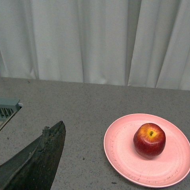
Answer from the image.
End effector frame, image vertical: up or down toward the apple at <150, 140>? -> Camera frame says down.
Is the apple at <150, 140> to the gripper's left or to its right? -> Easy: right.
Tell me whether the jaws would still fall short of the apple at <150, 140> once pushed 15 in along their axis. -> no
